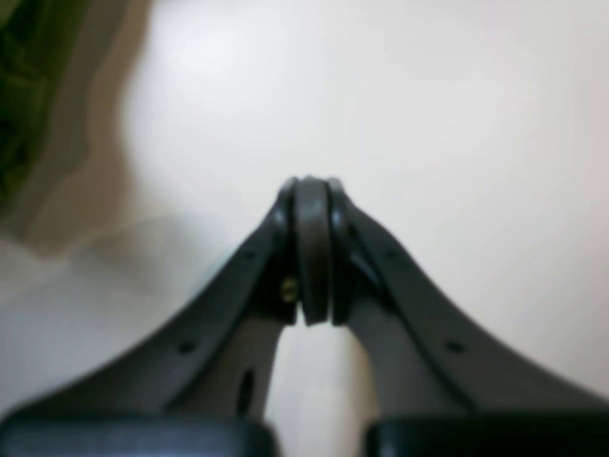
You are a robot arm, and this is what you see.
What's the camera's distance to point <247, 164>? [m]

It's about 0.157m away.

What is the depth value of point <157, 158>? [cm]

The camera is 15.8cm from point <157, 158>.

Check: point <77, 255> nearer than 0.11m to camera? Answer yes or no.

no

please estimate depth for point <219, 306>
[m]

Looks like 0.068m.

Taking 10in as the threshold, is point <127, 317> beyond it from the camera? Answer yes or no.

no

